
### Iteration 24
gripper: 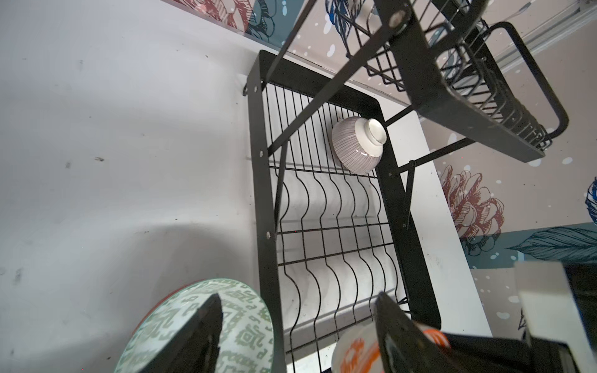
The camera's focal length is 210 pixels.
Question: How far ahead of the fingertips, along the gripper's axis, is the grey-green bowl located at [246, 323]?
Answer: 68 mm

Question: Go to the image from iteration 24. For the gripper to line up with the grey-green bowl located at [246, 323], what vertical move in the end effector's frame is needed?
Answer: down: 126 mm


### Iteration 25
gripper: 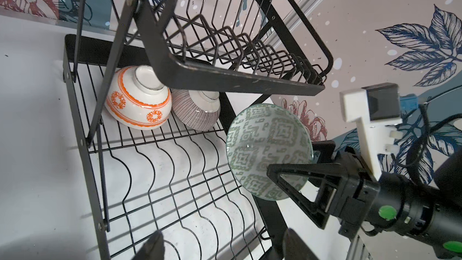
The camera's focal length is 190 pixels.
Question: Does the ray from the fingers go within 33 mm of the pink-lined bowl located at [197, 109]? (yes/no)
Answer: no

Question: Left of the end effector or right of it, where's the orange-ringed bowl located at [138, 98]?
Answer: left

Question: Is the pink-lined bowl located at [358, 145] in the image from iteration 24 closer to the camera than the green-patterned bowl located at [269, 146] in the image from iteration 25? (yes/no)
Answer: no

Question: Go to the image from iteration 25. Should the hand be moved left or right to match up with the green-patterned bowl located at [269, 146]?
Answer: right

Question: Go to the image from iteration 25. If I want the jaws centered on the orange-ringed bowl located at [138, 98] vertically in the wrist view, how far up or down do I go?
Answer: up: 1 mm

